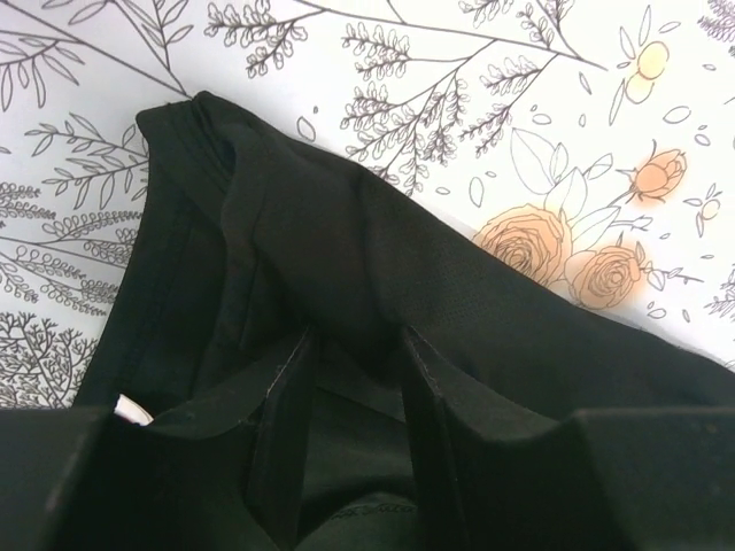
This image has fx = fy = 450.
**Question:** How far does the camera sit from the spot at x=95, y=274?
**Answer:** It's roughly 13.0 cm from the lens.

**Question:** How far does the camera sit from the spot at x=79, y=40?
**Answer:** It's roughly 10.6 cm from the lens.

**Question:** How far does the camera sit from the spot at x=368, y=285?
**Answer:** It's roughly 14.5 cm from the lens.

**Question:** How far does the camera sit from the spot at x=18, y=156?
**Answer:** It's roughly 11.3 cm from the lens.

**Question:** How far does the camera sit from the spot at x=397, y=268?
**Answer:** It's roughly 14.3 cm from the lens.

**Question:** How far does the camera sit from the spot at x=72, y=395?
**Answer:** It's roughly 14.6 cm from the lens.

